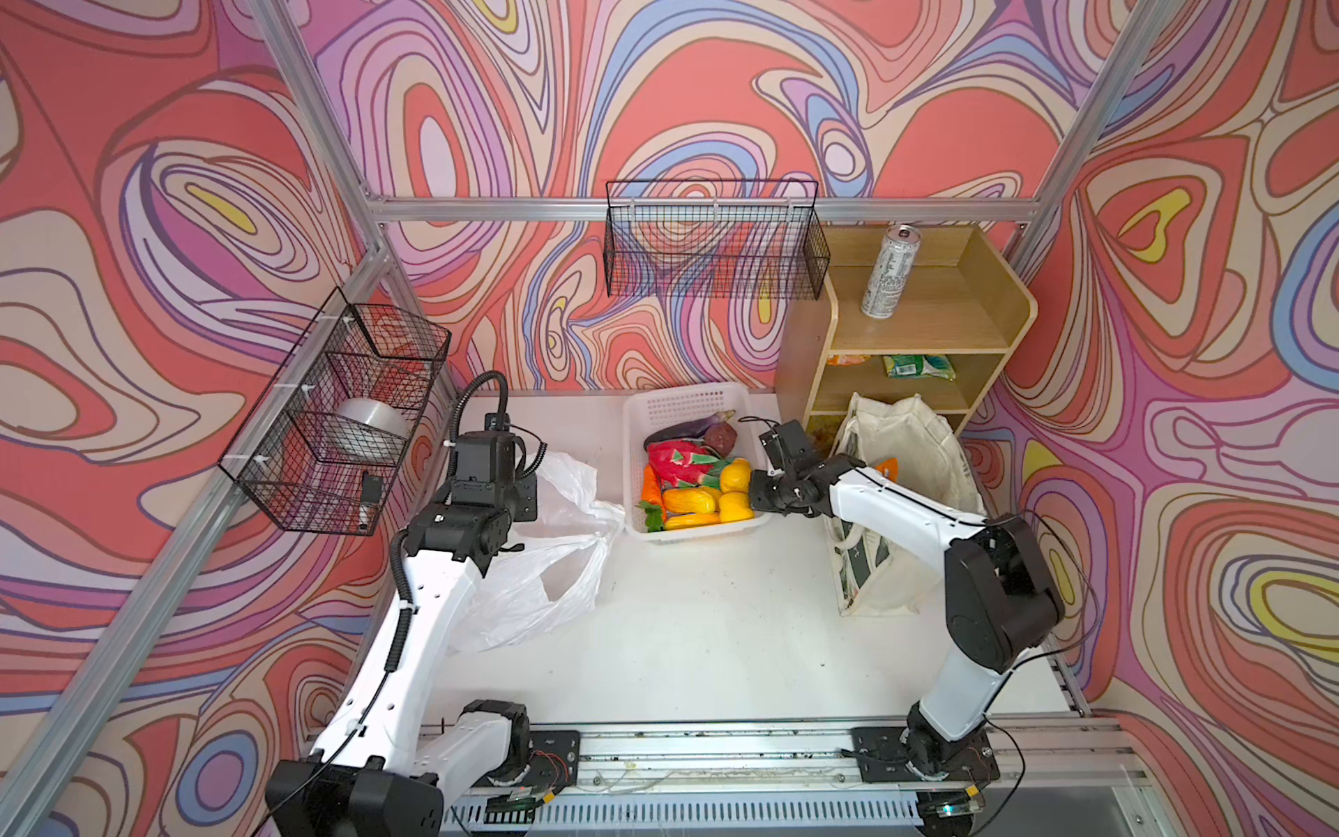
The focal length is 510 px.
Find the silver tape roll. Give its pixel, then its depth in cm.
(378, 413), 74.9 cm
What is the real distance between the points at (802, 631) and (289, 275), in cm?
97.4
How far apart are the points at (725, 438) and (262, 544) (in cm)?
76.9
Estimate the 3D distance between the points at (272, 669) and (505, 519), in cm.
45.3
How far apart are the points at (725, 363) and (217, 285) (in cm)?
91.4
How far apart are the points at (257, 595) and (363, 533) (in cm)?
15.4
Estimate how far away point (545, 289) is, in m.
1.071
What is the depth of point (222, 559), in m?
0.648
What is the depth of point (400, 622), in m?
0.438
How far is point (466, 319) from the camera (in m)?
1.118
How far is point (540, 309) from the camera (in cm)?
111.3
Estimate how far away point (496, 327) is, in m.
1.141
